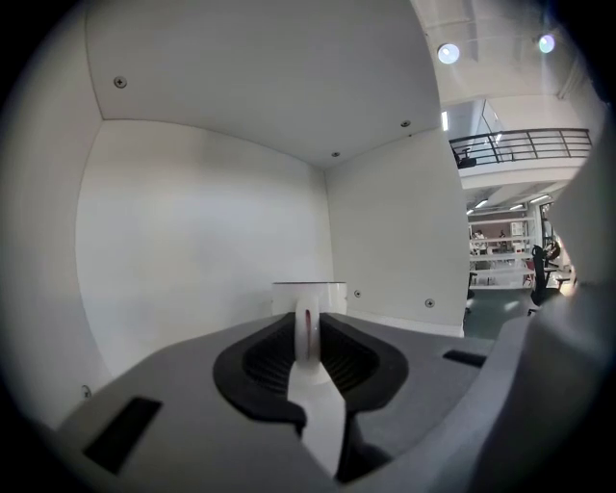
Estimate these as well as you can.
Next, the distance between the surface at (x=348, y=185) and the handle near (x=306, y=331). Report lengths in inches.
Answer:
The vector from the surface at (x=348, y=185) to the handle near (x=306, y=331) has a length of 10.5 inches.
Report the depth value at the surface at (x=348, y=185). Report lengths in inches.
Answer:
The surface at (x=348, y=185) appears at a camera distance of 10.7 inches.
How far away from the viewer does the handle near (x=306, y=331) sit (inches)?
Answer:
Looking through the camera, the handle near (x=306, y=331) is about 3.7 inches away.
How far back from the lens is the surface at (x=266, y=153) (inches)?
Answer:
The depth of the surface at (x=266, y=153) is 8.1 inches.
